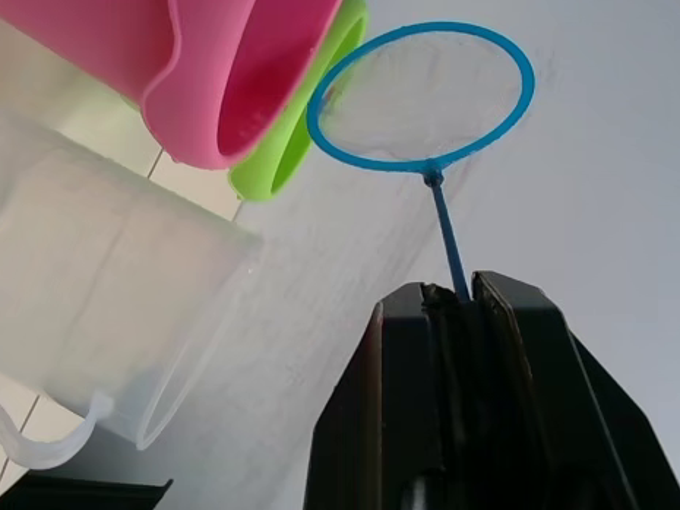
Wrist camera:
please estimate depth for pixel x=413, y=290
Options: 3 inches | 6 inches | 2 inches | 1 inch
Answer: 3 inches
please estimate depth for pixel x=347, y=138
Options: 5 inches | 8 inches
Answer: 8 inches
please estimate depth for pixel x=468, y=114
Options: 14 inches | 4 inches | 2 inches | 8 inches
Answer: 8 inches
